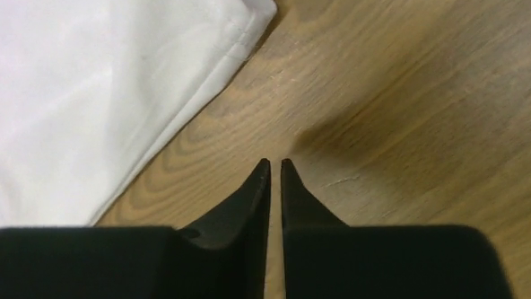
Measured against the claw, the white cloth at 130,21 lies left.
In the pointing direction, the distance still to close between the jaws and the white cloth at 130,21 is 0.067 metres.
